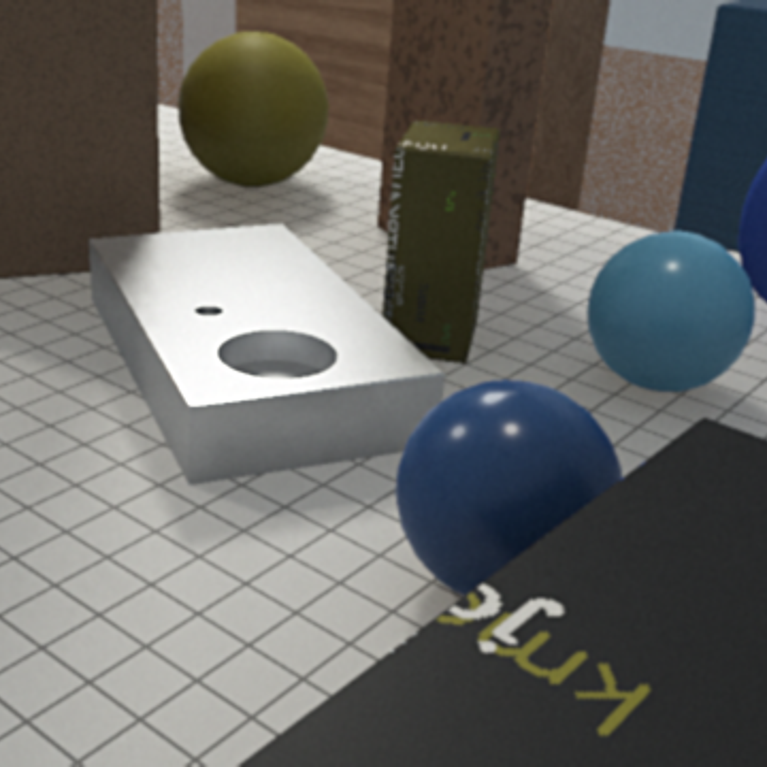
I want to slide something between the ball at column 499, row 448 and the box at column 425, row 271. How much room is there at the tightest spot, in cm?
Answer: 7.6 cm
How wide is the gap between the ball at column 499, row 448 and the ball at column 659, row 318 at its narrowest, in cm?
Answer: 6.4 cm
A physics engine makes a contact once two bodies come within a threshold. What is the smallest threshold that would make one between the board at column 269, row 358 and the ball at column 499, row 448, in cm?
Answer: 3.0 cm
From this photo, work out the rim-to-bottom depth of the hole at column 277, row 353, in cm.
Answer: 0.8 cm
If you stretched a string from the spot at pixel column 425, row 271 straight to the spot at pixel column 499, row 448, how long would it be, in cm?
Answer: 11.0 cm
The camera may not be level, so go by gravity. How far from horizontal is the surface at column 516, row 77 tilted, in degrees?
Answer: 90°
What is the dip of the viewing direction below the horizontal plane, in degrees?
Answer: 26°
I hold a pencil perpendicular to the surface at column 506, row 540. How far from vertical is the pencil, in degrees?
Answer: 82°
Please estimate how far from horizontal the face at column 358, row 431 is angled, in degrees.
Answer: 90°
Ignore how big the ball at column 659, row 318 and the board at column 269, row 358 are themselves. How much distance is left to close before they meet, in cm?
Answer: 4.9 cm
